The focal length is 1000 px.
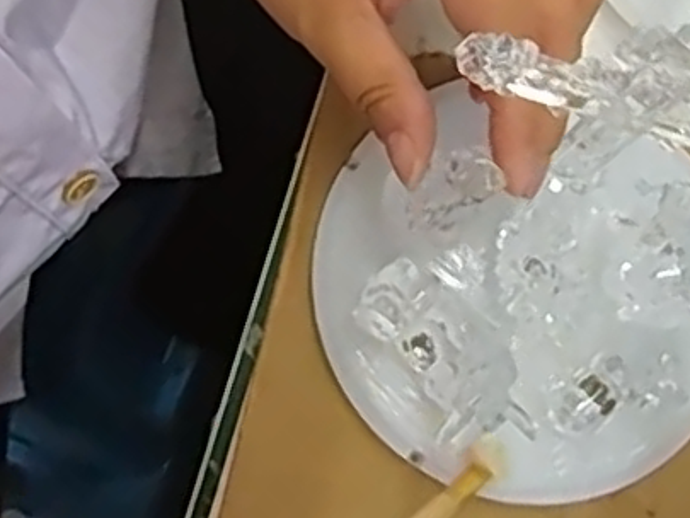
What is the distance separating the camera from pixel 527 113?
260 millimetres

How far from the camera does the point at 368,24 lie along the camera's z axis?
274 millimetres

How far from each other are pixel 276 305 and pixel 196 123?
15.9 centimetres

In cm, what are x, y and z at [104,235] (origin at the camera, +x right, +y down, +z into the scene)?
(-14.6, -1.6, 60.4)

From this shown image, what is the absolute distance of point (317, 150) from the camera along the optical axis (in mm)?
325

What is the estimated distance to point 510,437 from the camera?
0.999 feet

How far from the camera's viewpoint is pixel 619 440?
305mm

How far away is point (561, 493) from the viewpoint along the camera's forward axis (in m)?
0.305

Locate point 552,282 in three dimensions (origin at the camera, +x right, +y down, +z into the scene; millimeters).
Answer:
(62, 6, 300)

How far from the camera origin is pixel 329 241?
31.7 centimetres

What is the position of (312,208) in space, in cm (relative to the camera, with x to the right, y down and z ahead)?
(-1.0, -1.7, 32.1)

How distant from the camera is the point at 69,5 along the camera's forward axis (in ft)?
1.045

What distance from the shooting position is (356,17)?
27.4cm
